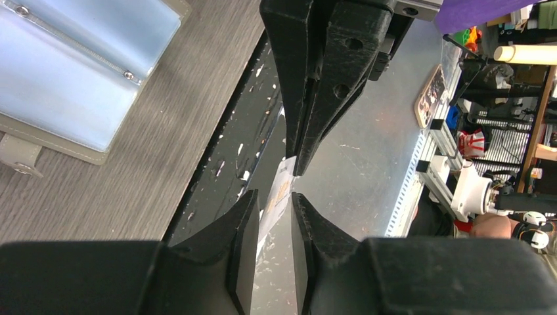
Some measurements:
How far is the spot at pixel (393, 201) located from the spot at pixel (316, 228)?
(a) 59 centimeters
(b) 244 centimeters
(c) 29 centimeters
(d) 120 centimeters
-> a
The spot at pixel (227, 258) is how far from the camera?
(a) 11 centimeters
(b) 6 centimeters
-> b
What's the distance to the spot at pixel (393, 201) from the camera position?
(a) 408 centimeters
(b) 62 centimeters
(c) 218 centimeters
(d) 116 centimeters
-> b
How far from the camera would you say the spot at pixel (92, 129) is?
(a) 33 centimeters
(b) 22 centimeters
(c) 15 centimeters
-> b
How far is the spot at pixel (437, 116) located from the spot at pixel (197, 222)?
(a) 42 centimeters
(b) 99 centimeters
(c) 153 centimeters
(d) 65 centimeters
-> d
